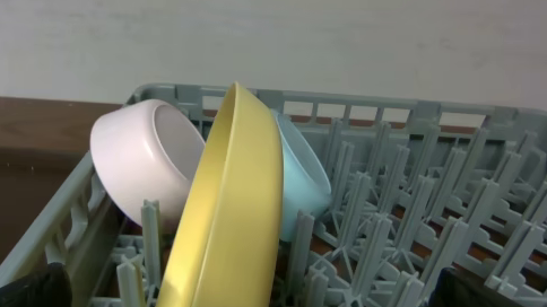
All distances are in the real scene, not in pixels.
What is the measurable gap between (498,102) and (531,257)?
1.179 ft

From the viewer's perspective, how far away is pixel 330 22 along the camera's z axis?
0.556 m

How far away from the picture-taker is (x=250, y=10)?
0.540m

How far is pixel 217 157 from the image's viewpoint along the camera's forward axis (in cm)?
22.1

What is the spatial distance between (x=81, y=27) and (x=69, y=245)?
0.418 metres

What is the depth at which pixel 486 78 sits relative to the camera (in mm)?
617

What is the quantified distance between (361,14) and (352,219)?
0.356m

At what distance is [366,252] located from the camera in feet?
0.892

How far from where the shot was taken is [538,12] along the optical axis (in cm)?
57.5

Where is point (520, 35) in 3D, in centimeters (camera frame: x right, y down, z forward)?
(37.5, -18.0, 58.8)

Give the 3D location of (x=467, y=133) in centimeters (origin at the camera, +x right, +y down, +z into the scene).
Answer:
(24.1, -2.4, 47.6)

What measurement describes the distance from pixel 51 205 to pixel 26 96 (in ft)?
1.533

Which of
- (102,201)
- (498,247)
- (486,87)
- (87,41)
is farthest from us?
(486,87)

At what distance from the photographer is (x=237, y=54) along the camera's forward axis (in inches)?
22.35

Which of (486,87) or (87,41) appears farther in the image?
(486,87)

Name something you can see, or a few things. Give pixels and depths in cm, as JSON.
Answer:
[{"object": "plate", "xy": [227, 222], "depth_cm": 8.9}]

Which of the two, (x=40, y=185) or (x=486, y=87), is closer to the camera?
(x=40, y=185)

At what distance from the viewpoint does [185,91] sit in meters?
0.406
